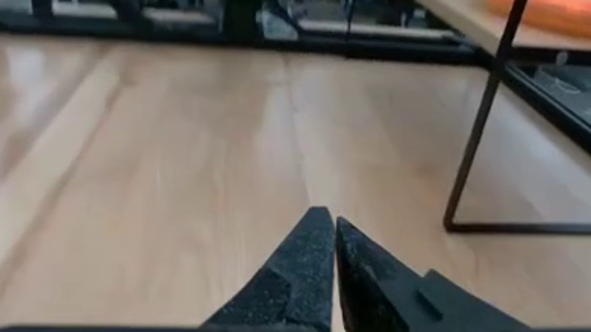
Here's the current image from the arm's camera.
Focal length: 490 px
Measured in 3D, the distance from point (444, 216) to point (473, 105) is 10.5 inches.
Point (461, 241) and point (484, 194) are 3.0 inches apart.
Point (473, 105) is at a depth of 23.1 inches.
In the depth comparison of point (85, 9) and point (470, 266), the closer one is point (470, 266).
Between point (85, 9) and point (362, 223), the distance is 23.2 inches.
In this image, the depth of point (444, 216) is roughly 14.4 inches.
